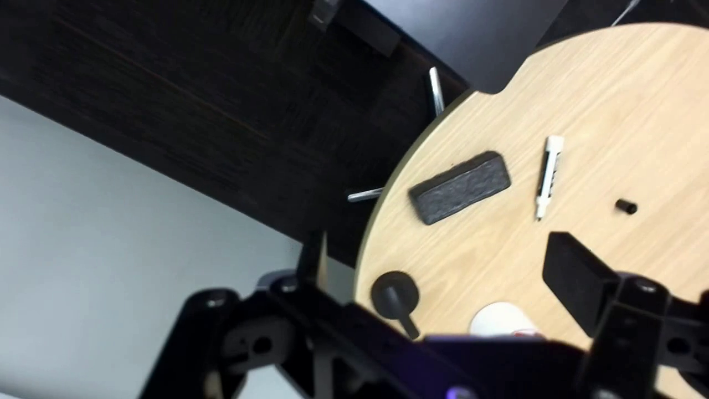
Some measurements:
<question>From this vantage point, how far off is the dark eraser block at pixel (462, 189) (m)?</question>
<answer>approximately 0.520 m</answer>
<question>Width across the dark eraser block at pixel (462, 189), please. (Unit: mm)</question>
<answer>approximately 52 mm</answer>
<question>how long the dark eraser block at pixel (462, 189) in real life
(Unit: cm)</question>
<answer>approximately 12.7 cm</answer>
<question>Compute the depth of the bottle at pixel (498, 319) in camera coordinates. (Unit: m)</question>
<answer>approximately 0.593 m</answer>
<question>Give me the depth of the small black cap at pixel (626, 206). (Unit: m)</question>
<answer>approximately 0.577 m</answer>
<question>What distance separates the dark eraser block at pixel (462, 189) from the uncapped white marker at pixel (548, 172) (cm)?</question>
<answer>approximately 12.4 cm</answer>
